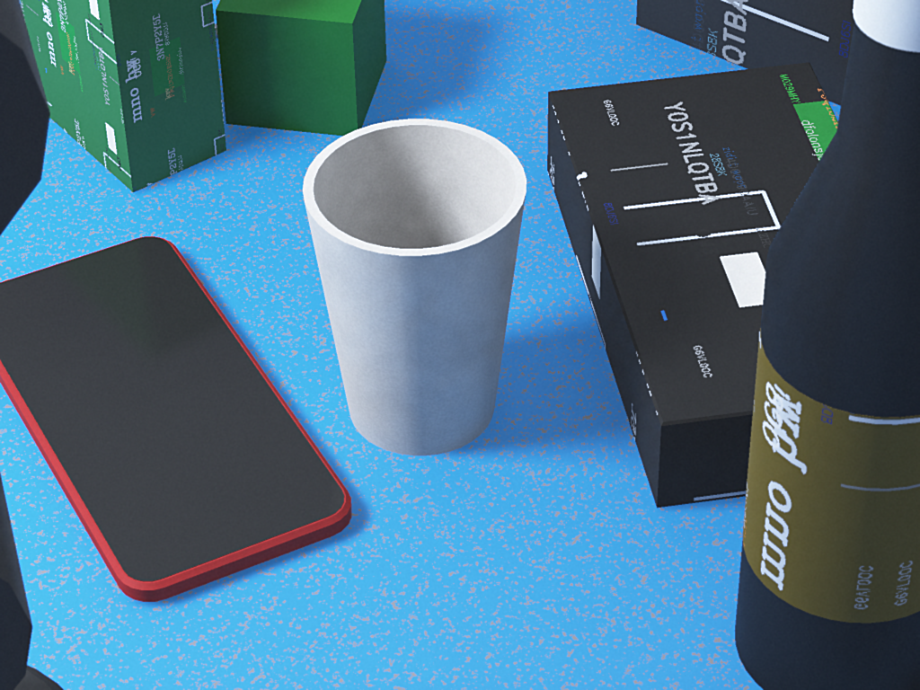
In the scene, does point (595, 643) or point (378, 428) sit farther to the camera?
point (378, 428)

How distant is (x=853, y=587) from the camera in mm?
663

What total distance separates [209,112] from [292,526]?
198mm

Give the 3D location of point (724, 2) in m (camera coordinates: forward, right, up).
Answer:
(0.923, 0.097, 0.126)

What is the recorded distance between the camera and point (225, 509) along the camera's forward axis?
0.753 m

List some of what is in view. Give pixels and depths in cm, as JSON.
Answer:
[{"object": "phone", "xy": [160, 420], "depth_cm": 78.3}]

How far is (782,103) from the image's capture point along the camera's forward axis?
85.8 cm

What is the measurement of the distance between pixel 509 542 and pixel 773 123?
18.9 cm

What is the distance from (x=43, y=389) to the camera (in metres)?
0.795

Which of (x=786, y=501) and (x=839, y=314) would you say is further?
(x=786, y=501)

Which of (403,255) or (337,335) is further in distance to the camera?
(337,335)

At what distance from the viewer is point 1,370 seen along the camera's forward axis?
80.3 centimetres

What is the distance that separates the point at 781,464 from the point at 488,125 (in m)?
0.292

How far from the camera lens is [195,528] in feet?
2.451

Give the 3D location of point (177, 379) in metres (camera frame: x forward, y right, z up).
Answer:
(0.797, -0.090, -0.011)

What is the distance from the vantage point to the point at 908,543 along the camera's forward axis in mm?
654

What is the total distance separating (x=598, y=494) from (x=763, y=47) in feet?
0.758

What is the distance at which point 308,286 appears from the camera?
844mm
